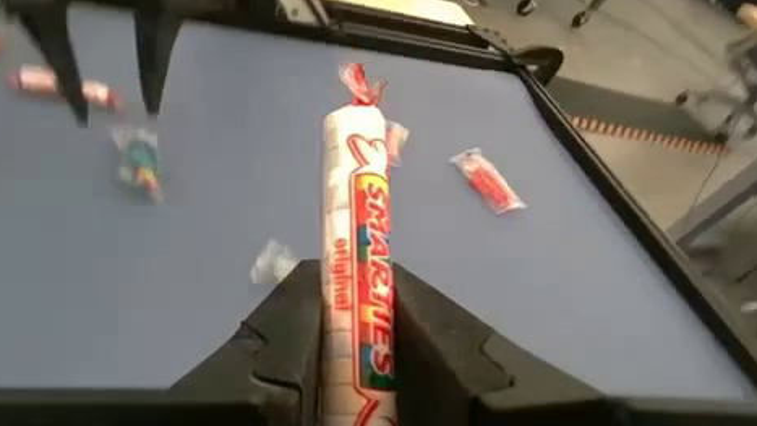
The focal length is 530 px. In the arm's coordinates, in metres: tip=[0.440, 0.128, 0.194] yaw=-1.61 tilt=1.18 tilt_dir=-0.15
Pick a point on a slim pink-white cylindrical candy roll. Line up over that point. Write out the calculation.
Slim pink-white cylindrical candy roll: pixel (359, 245)
Spot straight below the gripper: (355, 278)
Error right in the picture ≈ -0.007 m
Error up in the picture ≈ -0.009 m (measured parallel to the ground, though from here the point appears above the landing spot)
Picture right, in the arm's axes = (cos(yaw), sin(yaw)) = (cos(-1.61), sin(-1.61)) = (-0.039, -0.999)
Picture up, in the arm's axes = (-sin(yaw), cos(yaw)) = (0.999, -0.039)
Move = error right × picture right + error up × picture up = -0.007 × (-0.039, -0.999) + (-0.009) × (0.999, -0.039) = (-0.009, 0.007) m
Target = tip + move = (0.440, 0.128) + (-0.009, 0.007) = (0.431, 0.135) m
Distance to move = √((-0.009)² + 0.007²) = 0.011 m
Already lined up (within 0.02 m)? 0.011 < 0.02, so yes
